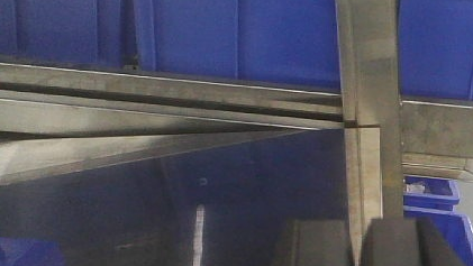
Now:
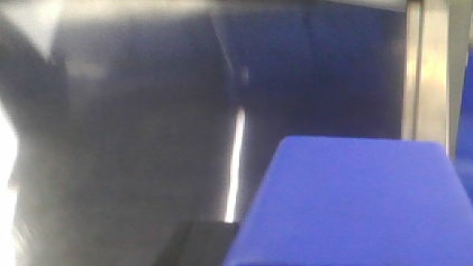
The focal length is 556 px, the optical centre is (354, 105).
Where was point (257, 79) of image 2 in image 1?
[208, 190]
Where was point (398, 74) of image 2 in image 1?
[338, 178]
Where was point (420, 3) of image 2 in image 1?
[356, 131]
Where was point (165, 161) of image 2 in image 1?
[116, 255]
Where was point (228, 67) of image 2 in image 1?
[181, 185]
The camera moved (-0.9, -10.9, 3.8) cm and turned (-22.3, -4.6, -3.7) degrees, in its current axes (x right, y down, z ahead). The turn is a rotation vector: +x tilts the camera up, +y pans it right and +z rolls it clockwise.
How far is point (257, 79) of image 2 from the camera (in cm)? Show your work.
Same point in image 1: (208, 190)
Lens distortion: small
Corrected for the turn = (208, 190) rotated by (22.3, 4.6, 3.7) degrees = (255, -37)
Parallax in y = -37 − 79 = -116 px
Pixels from centre = -37 − 105 = -142 px
Depth = (focal length × move down − pixels from centre × move ahead) / parallax = (556 × (-10.9) − (-142) × 3.8) / (-116) = (-6060.4 − (-539.6)) / (-116) = -5520.8 / (-116) = 47.6 cm
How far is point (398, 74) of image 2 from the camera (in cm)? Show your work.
Same point in image 1: (338, 178)
Lens distortion: small
Corrected for the turn = (338, 178) rotated by (22.3, 4.6, 3.7) degrees = (386, -42)
Parallax in y = -42 − 74 = -116 px
Pixels from centre = -42 − 105 = -147 px
Depth = (focal length × move down − pixels from centre × move ahead) / parallax = (556 × (-10.9) − (-147) × 3.8) / (-116) = (-6060.4 − (-558.6)) / (-116) = -5501.8 / (-116) = 47.4 cm
